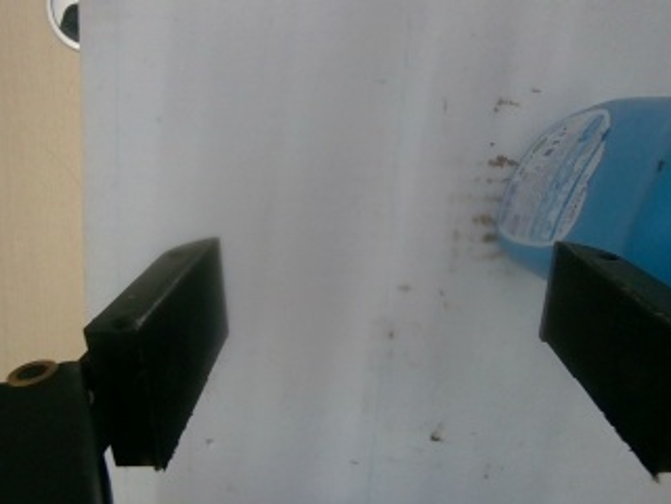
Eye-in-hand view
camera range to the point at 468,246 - 277 mm
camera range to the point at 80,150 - 320 mm
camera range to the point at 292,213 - 287 mm
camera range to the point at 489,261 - 276 mm
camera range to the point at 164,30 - 280 mm
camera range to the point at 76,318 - 340 mm
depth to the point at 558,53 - 255 mm
